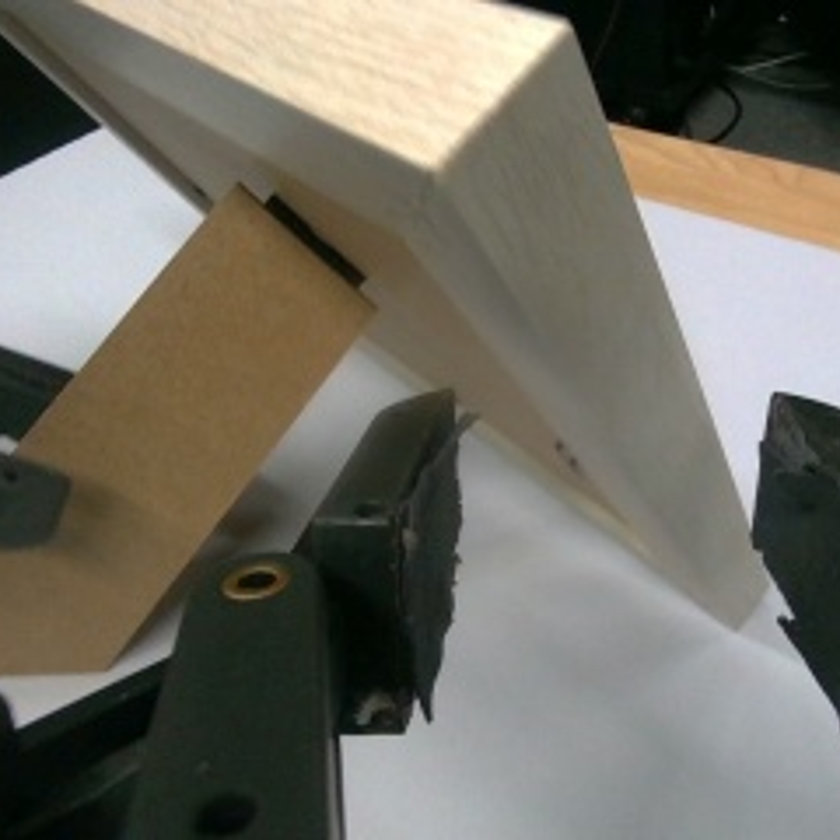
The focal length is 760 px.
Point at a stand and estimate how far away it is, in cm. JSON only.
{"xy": [145, 439], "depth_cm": 19.5}
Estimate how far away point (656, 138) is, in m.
0.482
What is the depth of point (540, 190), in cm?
8.1
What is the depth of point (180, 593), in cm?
26.0
